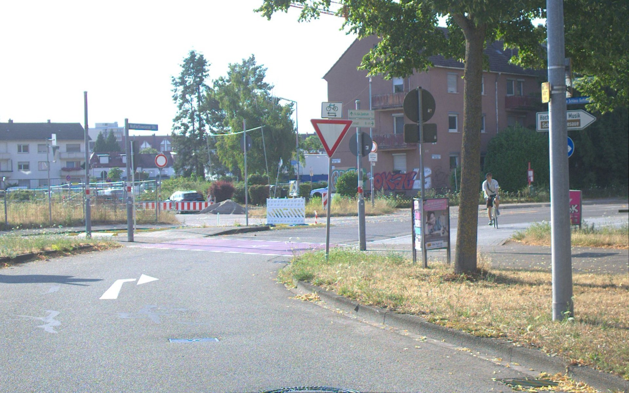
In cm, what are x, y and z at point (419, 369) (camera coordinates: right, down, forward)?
(90, 147, 938)

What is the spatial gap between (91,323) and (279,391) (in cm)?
493

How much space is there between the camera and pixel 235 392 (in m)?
8.32

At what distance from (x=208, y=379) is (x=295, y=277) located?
33.4 ft

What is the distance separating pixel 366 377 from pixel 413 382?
41cm

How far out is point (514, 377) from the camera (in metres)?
8.90

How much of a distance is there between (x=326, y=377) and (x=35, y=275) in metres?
12.9

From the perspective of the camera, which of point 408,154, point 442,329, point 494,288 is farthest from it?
point 408,154

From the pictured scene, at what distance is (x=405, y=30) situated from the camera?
62.7 feet

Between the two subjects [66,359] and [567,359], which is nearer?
[567,359]

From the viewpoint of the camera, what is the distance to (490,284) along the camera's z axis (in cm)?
1584

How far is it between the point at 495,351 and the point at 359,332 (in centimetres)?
227

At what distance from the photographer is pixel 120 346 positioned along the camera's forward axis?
10.9 m

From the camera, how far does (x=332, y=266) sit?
20131mm

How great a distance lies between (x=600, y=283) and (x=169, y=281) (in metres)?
7.18

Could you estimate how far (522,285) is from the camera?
15.8m

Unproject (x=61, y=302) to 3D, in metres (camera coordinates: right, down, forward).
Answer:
(-3.42, 1.50, 15.33)

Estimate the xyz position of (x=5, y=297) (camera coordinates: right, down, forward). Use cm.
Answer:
(-444, 151, 1624)

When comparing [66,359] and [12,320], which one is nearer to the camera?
[66,359]

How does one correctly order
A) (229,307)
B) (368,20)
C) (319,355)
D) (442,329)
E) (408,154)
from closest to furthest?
1. (319,355)
2. (442,329)
3. (229,307)
4. (368,20)
5. (408,154)

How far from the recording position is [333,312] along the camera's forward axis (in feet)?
45.3

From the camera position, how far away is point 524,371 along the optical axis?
9237mm

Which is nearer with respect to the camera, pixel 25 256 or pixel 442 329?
pixel 442 329
